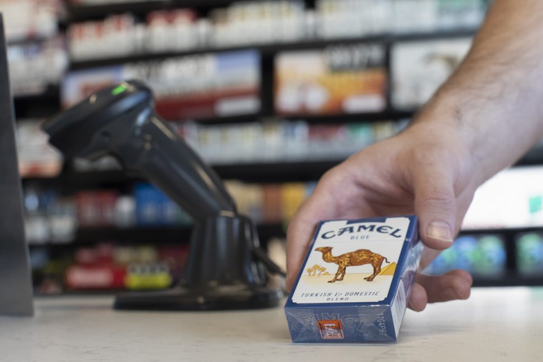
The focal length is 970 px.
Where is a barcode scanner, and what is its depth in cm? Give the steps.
Pixel: (185, 184)
Opposite edges: (93, 94), (253, 307)
Span in the image = √((253 − 93)² + (307 − 94)²) = 266 px
Actual span ≈ 25.5 cm
Depth = focal length × actual span ÷ span in the image = 970 × 25.5 ÷ 266 = 93.0 cm
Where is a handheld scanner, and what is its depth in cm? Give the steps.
Pixel: (140, 147)
Opposite edges: (71, 107), (234, 206)
Span in the image = √((234 − 71)² + (206 − 107)²) = 191 px
Actual span ≈ 18.4 cm
Depth = focal length × actual span ÷ span in the image = 970 × 18.4 ÷ 191 = 93.4 cm
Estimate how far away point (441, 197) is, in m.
0.778
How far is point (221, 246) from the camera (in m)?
0.924
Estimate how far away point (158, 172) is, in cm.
93.5
